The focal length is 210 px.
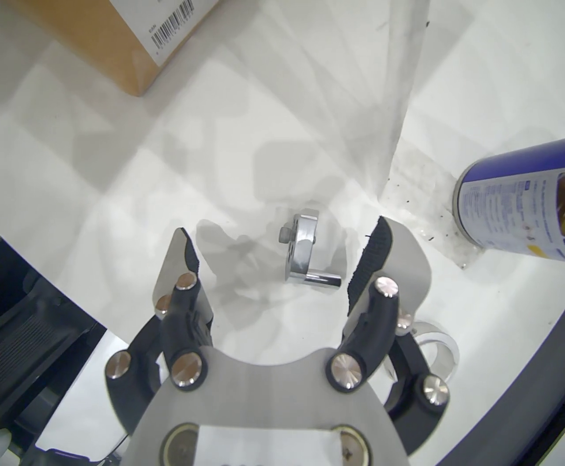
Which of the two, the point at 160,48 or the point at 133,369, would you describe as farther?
the point at 160,48

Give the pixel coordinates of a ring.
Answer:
(435, 348)

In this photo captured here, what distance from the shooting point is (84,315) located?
0.465 m

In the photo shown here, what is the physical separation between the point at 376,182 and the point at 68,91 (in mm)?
220

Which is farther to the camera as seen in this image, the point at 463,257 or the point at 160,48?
the point at 463,257

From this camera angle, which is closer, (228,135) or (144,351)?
(144,351)

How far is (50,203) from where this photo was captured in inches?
5.35

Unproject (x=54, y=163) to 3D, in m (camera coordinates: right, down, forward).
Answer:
(-0.152, -0.041, 0.134)

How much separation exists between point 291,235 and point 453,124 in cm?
13.8

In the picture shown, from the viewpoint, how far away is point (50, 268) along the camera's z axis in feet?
0.454

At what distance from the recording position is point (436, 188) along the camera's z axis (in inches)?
5.51

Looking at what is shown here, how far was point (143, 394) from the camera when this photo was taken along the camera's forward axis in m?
0.061

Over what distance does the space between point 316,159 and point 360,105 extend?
0.047 m

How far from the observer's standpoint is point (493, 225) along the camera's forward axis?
11.4cm

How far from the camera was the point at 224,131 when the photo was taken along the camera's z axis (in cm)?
13.6

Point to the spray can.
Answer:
(512,203)

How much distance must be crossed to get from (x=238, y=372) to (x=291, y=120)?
0.448 ft

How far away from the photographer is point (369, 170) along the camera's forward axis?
0.139m

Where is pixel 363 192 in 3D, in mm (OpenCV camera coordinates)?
(59, -21, 140)
